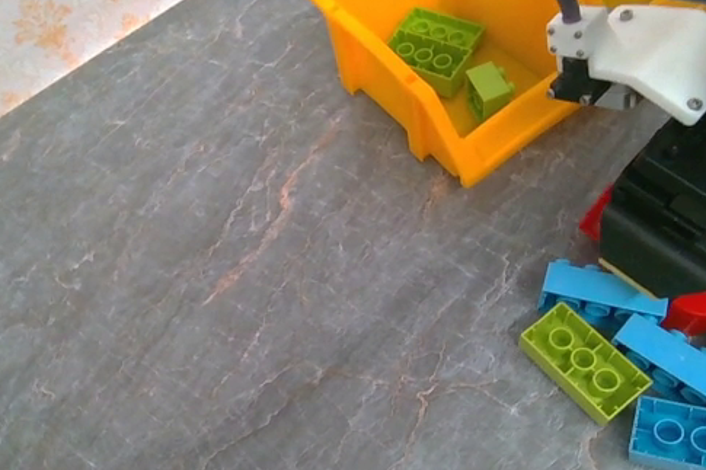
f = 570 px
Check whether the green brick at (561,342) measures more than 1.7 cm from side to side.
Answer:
yes
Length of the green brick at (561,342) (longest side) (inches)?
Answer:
2.5 in
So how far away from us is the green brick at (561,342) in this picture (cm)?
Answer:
32.9 cm
